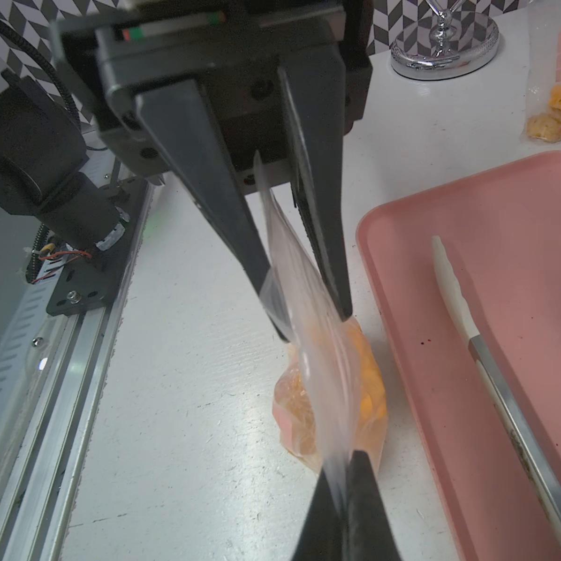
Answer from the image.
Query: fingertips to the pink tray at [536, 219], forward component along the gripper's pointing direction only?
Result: 24.5 cm
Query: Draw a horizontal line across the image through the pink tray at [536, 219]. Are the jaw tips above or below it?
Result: below
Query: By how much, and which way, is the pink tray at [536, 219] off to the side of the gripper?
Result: right: 20.5 cm
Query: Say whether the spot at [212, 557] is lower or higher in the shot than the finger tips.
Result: lower
